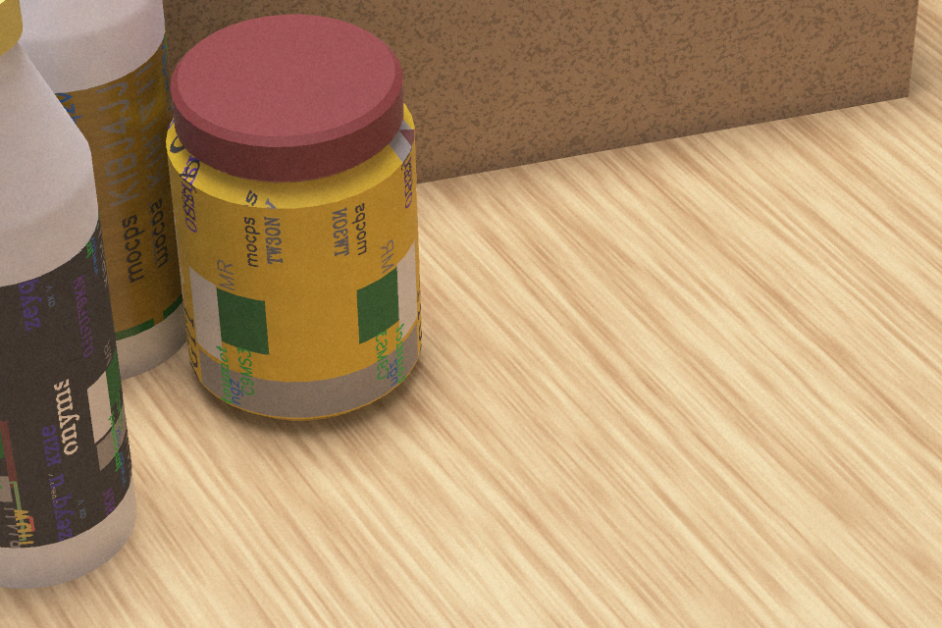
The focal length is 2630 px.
Q1. If you measured straight from the surface at (926, 615) to the jar at (295, 216) with a ruler, what would you get?
A1. In the real scene, the surface at (926, 615) and the jar at (295, 216) are separated by 19.6 cm, point to point.

Q2. How far is the jar at (295, 216) from me, looking through this camera?
A2. The depth at the jar at (295, 216) is 69.5 cm.

Q3. depth of the surface at (424, 214)
A3. By my estimate, the surface at (424, 214) is 82.3 cm from the camera.

Q4. Estimate how far from the lens the surface at (439, 185) is.
A4. The distance between the lens and the surface at (439, 185) is 83.5 cm.

